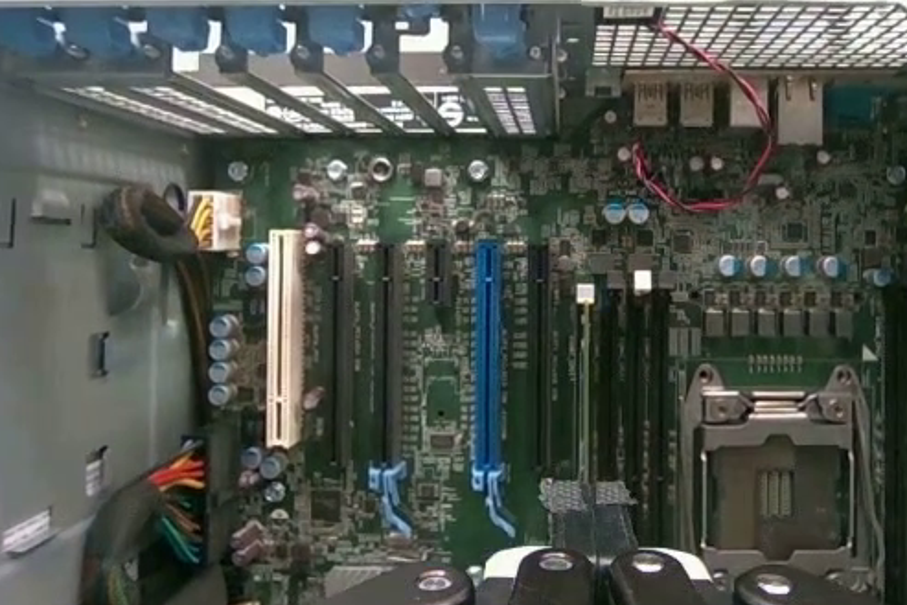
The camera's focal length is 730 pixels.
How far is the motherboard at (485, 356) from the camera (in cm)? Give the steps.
Real span ≈ 27.4 cm
Edge pixels: (214, 370), (883, 336)
Apparent span = √((883 - 214)² + (370 - 336)²) = 670 px
Depth = focal length × real span / apparent span = 730 × 27.4 / 670 = 29.9 cm
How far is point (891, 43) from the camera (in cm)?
23.3
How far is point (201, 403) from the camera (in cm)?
30.1
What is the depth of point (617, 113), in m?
0.298
